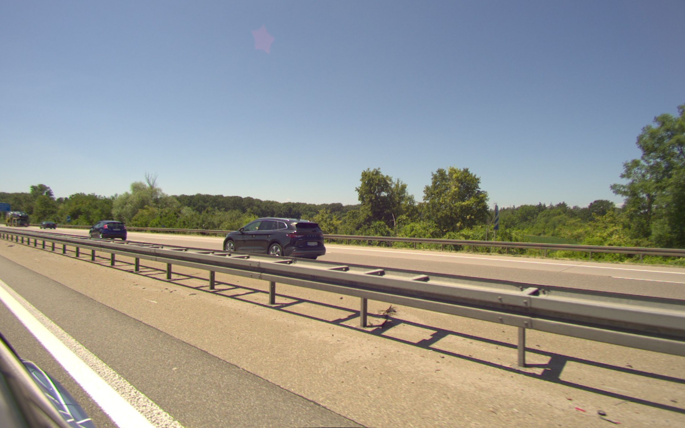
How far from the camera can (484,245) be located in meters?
21.2

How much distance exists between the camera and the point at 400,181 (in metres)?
34.5

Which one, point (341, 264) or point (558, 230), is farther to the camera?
point (558, 230)

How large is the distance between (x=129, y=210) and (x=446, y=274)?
240ft

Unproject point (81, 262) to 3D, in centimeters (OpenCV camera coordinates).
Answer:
(-902, 170, 1257)

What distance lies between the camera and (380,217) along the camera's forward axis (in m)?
33.9

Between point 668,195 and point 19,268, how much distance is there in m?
34.2

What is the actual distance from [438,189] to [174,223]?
41357 millimetres

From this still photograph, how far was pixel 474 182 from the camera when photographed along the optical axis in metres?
28.8

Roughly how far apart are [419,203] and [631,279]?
66.4 feet

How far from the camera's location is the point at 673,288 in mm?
8985

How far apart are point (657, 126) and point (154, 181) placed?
80.1m

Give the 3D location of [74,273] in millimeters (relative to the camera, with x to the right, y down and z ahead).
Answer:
(-7328, 1637, 9926)

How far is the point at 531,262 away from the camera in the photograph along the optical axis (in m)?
16.2

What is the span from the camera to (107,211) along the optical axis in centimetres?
7399

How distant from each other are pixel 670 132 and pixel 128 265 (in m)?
28.5

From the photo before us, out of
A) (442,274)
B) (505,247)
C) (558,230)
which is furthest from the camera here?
(558,230)

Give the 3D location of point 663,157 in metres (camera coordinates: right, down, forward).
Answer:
(19.46, -3.19, 21.22)

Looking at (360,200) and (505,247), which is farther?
(360,200)

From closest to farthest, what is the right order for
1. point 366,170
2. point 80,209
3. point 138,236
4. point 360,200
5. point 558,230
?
point 138,236 → point 558,230 → point 366,170 → point 360,200 → point 80,209

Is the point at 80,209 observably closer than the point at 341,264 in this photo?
No

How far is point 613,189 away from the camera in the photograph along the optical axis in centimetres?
2750

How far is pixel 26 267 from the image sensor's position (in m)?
11.0
